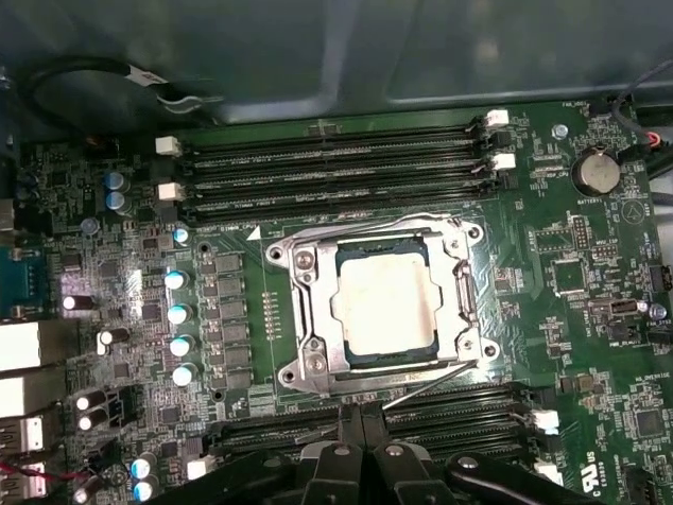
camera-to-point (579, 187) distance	8.2 inches
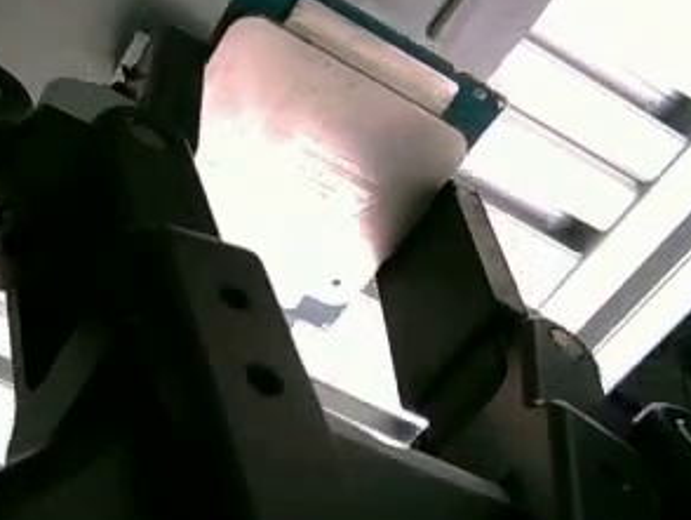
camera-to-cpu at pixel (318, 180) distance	5.9 inches
